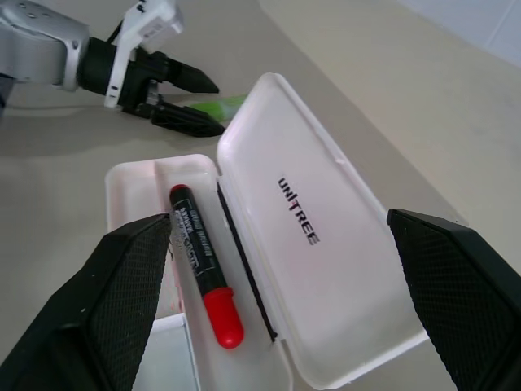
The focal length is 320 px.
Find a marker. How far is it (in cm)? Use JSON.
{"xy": [217, 295], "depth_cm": 20.3}
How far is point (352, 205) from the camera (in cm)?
18.3
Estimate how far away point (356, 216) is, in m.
0.180
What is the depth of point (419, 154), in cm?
36.4
